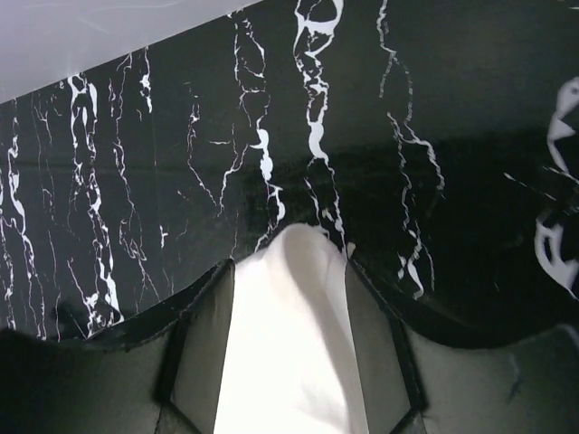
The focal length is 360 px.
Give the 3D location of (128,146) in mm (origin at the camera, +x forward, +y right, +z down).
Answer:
(261, -122, -56)

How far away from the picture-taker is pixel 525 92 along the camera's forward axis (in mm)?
137

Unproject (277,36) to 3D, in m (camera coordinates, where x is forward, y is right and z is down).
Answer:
(0.190, -0.009, -0.100)

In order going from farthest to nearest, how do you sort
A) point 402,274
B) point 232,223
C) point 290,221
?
point 232,223 → point 290,221 → point 402,274

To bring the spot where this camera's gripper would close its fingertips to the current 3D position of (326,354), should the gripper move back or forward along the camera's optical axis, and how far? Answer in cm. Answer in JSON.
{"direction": "forward", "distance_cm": 2.2}

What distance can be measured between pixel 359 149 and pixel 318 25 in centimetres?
6.7

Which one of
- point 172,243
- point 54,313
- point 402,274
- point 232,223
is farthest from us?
point 54,313

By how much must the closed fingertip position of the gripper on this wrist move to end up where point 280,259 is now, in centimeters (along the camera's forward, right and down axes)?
(2.5, -0.4, -0.1)

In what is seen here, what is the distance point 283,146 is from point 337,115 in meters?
0.035

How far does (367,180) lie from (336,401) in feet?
0.356

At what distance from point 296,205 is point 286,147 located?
1.26 inches

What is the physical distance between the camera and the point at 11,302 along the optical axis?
0.388 m

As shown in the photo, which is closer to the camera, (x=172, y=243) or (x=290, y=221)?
(x=290, y=221)

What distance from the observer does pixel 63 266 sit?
0.325 metres

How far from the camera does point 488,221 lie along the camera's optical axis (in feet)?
0.486

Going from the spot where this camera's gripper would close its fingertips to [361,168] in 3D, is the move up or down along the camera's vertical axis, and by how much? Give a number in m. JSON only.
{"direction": "up", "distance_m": 0.045}

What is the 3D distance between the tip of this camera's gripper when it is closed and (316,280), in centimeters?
3.1

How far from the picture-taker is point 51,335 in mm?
349

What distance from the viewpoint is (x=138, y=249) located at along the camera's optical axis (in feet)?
0.874

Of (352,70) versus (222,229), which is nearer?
(352,70)

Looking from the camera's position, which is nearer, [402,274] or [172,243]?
[402,274]

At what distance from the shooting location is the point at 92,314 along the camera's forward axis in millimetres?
307

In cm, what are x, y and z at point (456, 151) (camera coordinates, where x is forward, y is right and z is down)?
(15.2, 7.0, -3.0)

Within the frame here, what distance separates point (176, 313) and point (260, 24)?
0.169 m

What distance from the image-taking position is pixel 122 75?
0.845 ft

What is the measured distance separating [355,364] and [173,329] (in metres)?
0.118

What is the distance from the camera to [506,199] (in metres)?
0.144
